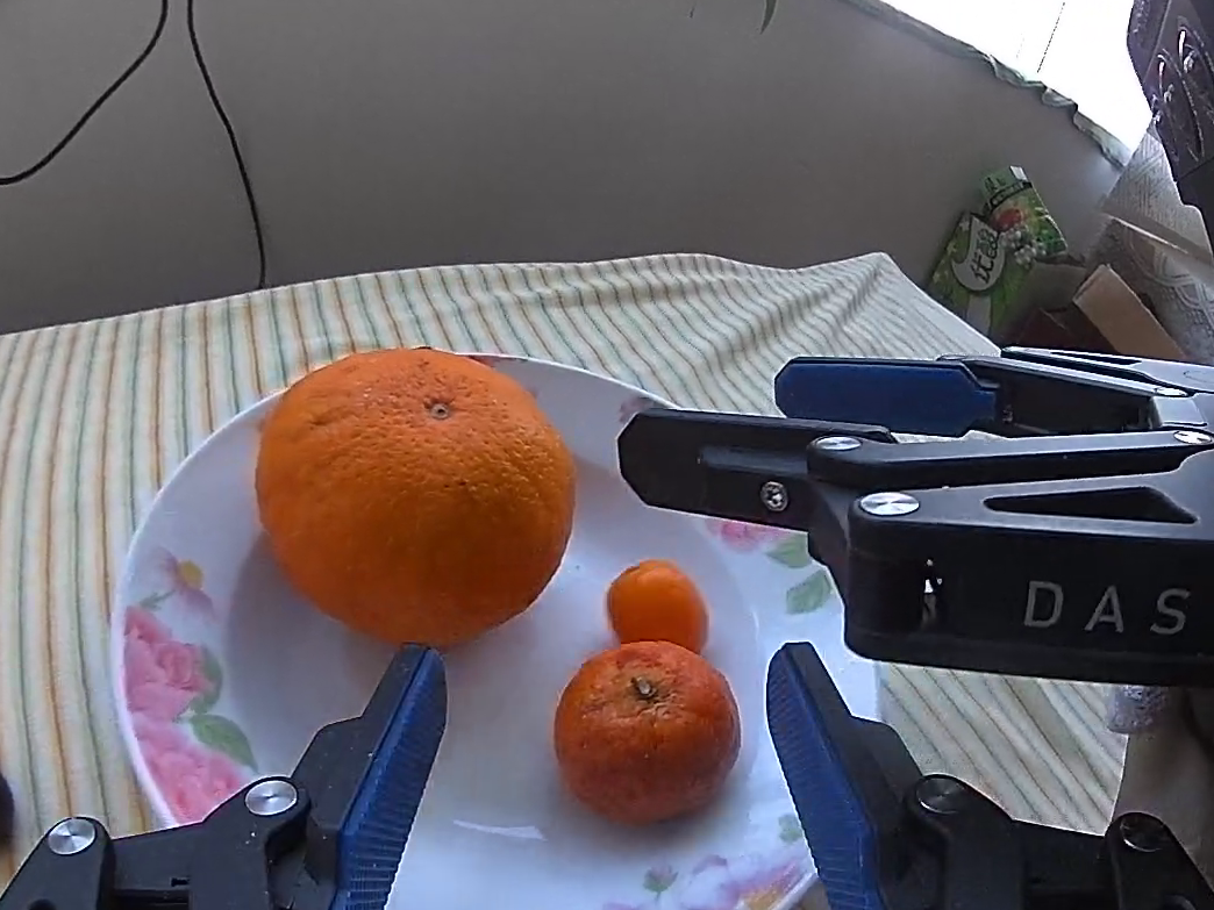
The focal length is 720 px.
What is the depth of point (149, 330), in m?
0.233
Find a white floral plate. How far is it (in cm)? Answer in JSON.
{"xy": [204, 631], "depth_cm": 13.6}
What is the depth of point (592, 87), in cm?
46.4
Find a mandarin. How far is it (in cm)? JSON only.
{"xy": [645, 730], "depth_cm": 12.9}
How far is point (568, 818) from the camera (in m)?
0.142
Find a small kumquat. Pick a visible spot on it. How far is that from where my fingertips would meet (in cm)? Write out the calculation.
Where the fingertips would meet: at (606, 659), depth ≈ 13.1 cm
Small kumquat: at (659, 606), depth ≈ 17.0 cm
Forward = object depth - fingertip depth = 17.0 - 13.1 = 3.9 cm
Right of the fingertips ≈ 1.3 cm
Down from the fingertips ≈ -0.3 cm
Straight-line distance = √(forward² + right² + down²) = √(3.9² + 1.3² + (-0.3)²) = 4.1 cm
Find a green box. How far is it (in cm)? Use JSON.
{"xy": [1000, 248], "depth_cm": 70.2}
